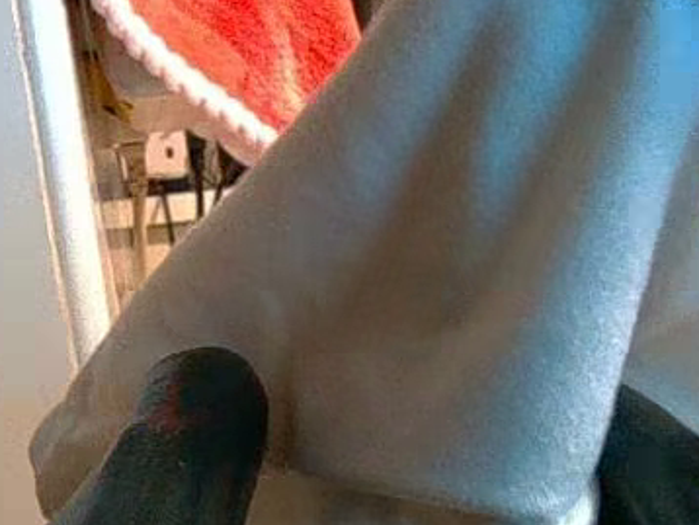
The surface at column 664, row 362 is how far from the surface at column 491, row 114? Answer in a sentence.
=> I'd say 3.4 cm.
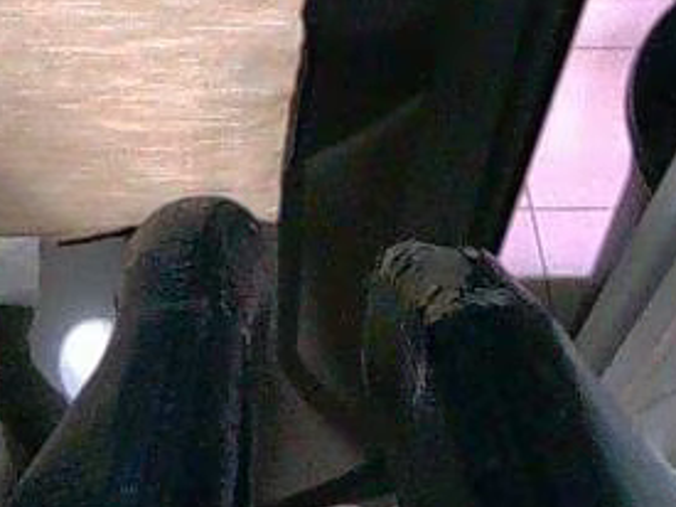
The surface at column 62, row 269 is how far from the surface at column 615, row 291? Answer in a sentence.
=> I'd say 26.5 cm.
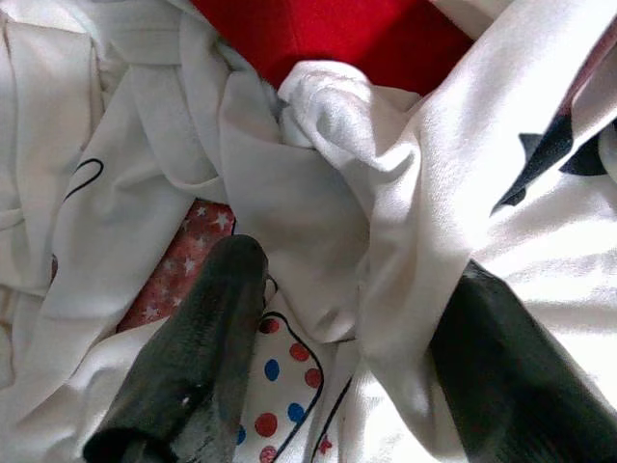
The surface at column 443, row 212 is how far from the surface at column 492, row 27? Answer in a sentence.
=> I'd say 3.4 cm.
